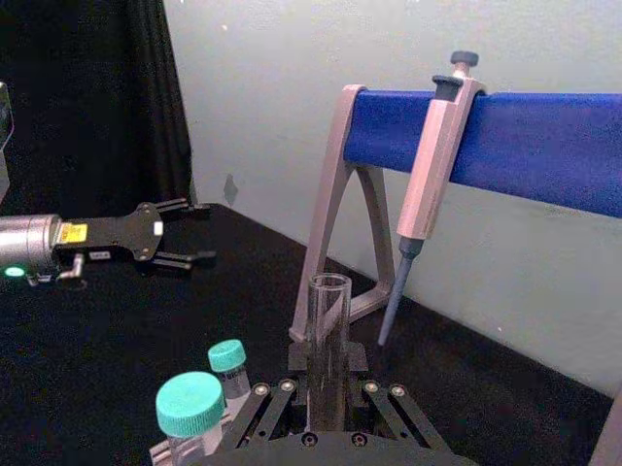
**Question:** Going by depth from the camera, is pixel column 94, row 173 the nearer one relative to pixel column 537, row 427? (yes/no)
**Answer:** No.

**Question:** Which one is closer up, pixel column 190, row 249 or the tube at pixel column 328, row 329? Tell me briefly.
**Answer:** The tube at pixel column 328, row 329 is in front.

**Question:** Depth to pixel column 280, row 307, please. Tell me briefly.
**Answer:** Estimated at 19.8 inches.

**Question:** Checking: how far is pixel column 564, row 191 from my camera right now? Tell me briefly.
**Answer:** Roughly 9.2 inches from the viewpoint.

